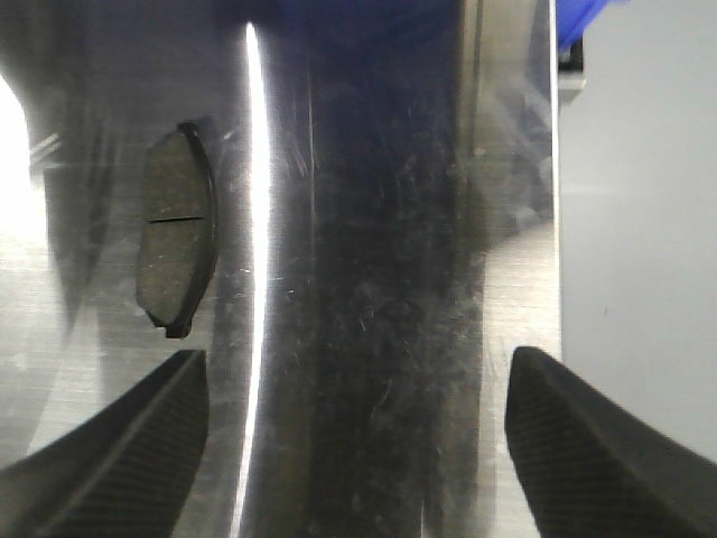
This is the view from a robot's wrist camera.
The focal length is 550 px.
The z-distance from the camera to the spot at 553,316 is 27.2 cm.
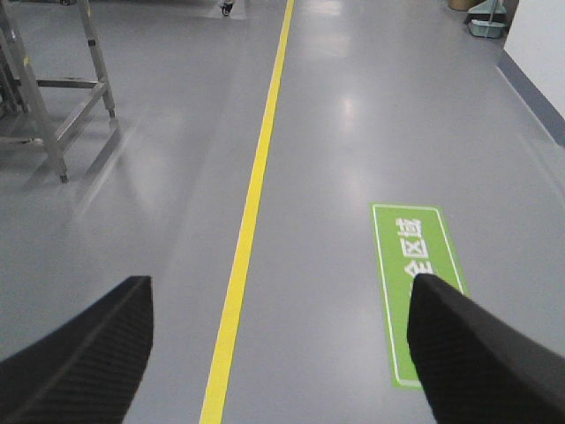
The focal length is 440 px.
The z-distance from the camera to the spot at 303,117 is 230.9 cm.
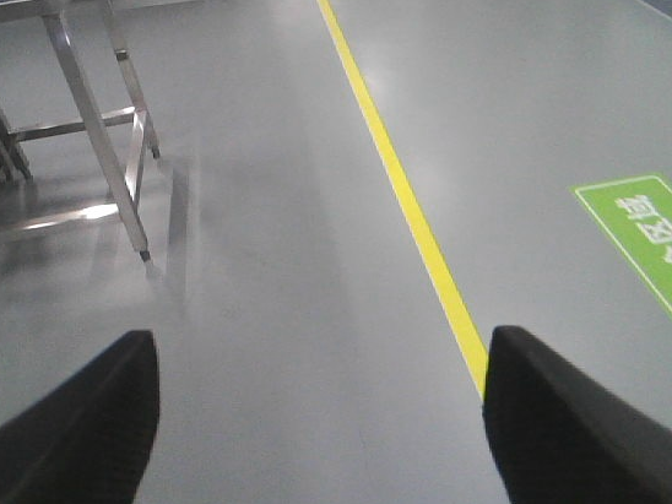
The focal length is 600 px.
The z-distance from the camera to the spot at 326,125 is 222.2 cm.
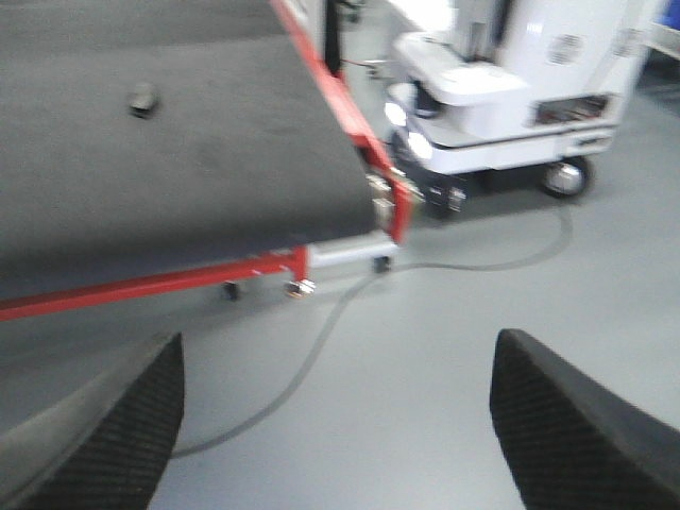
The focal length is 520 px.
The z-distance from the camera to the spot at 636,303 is 141.0 cm.
